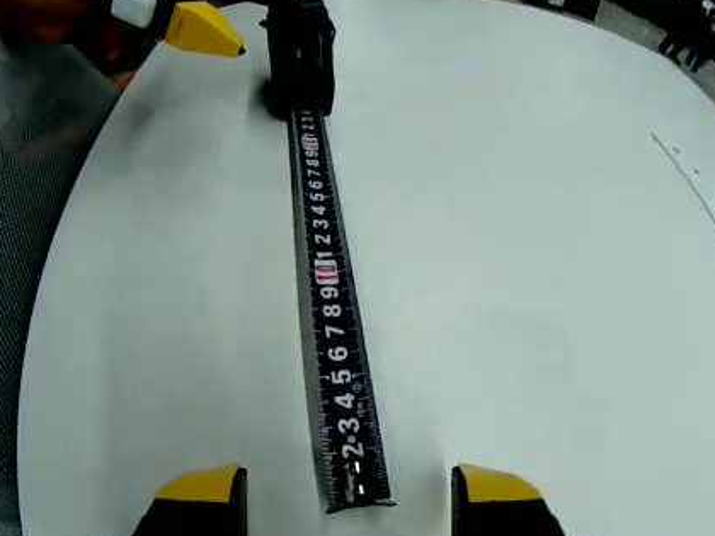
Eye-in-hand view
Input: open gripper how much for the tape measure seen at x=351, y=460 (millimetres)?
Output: 24 mm
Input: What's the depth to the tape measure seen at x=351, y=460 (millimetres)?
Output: 127 mm
